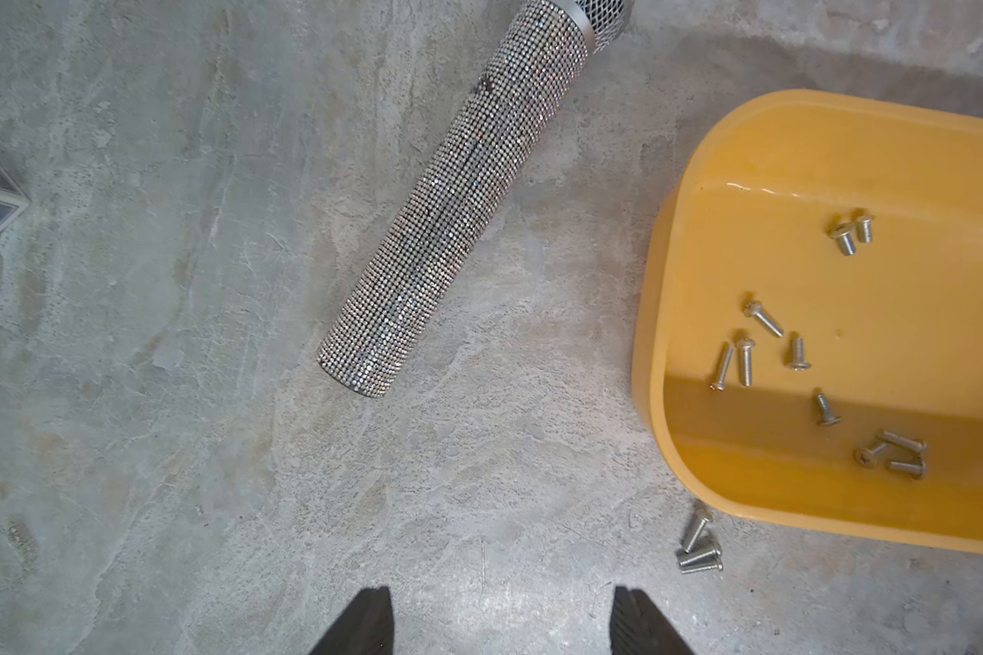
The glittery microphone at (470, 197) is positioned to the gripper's left.
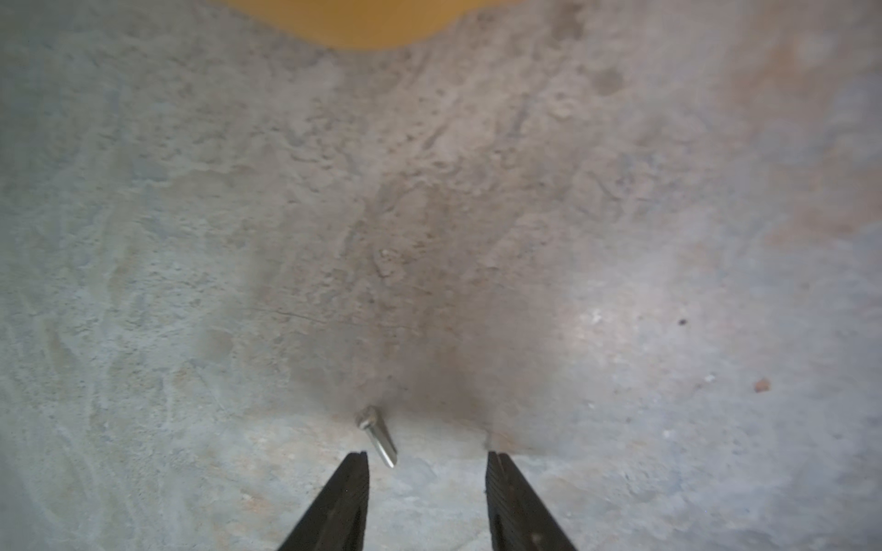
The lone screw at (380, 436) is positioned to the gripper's left.
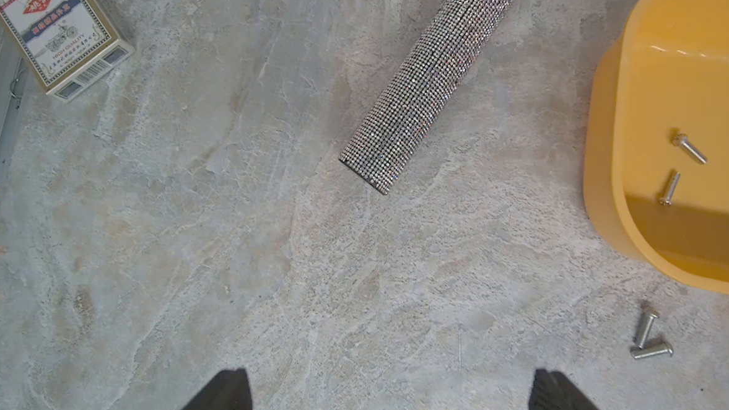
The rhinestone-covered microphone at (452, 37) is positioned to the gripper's right.
